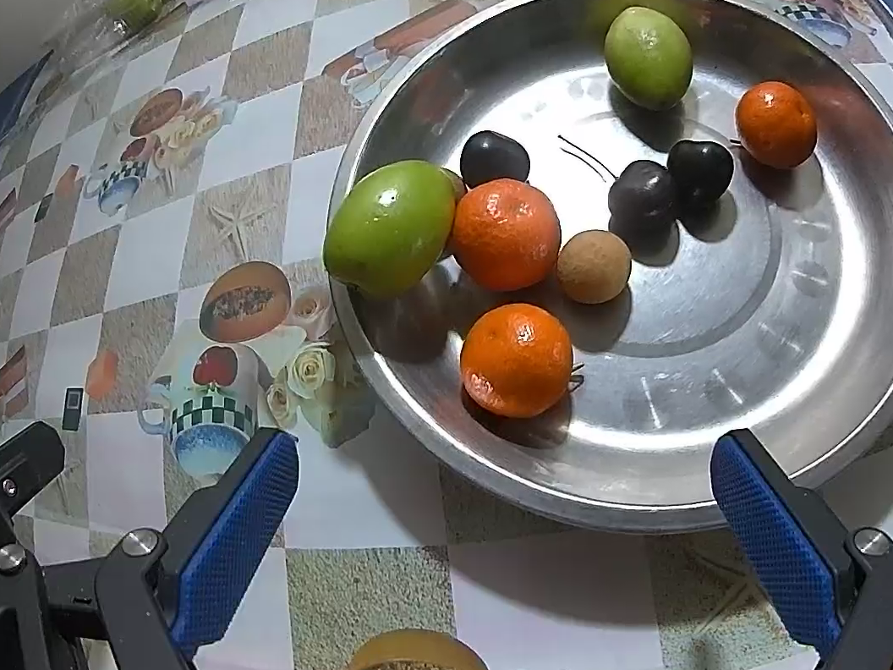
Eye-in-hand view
<question>Does the orange @ <519, 349> measure less than 8.8 centimeters from side to side?
A. Yes B. No</question>
<answer>A</answer>
